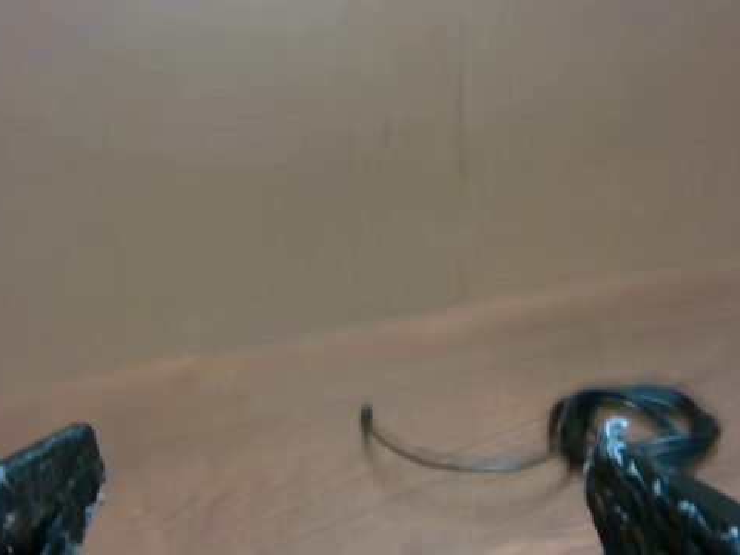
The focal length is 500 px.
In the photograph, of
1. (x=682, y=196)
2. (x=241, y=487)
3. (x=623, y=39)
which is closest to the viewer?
(x=241, y=487)

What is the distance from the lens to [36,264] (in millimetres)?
558

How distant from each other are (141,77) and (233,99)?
9.9 cm

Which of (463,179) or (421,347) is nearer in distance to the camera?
(421,347)

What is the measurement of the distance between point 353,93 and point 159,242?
0.953 feet

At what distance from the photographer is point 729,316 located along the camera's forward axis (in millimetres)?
608

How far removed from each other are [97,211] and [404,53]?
1.314 feet

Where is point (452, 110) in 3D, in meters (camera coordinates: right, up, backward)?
(0.102, 0.208, -0.627)

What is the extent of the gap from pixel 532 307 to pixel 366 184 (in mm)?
275

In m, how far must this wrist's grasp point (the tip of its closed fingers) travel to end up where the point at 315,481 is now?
0.343

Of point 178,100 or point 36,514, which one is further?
point 178,100

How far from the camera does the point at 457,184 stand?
0.659 metres

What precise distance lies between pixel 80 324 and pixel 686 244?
0.865 m

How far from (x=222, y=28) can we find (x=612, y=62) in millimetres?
491

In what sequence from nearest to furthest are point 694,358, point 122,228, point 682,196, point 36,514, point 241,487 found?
point 36,514 < point 241,487 < point 694,358 < point 122,228 < point 682,196

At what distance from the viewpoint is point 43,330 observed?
58.1 cm

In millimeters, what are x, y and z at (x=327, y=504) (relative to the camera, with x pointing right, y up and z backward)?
(-33, -176, -384)

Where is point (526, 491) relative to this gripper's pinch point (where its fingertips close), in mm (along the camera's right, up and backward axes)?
(123, -129, -289)

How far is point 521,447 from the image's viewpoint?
427mm

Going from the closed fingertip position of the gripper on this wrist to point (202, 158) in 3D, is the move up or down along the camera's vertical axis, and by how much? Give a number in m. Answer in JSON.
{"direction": "up", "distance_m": 0.171}

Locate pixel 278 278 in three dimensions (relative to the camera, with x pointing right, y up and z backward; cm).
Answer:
(-11.7, -0.1, -63.5)

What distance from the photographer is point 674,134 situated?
0.717 m

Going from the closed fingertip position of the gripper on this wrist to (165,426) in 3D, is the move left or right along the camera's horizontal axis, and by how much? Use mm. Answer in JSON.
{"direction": "left", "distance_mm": 201}

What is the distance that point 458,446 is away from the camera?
435 mm

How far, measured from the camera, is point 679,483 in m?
0.074

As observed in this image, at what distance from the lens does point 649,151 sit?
0.715 metres
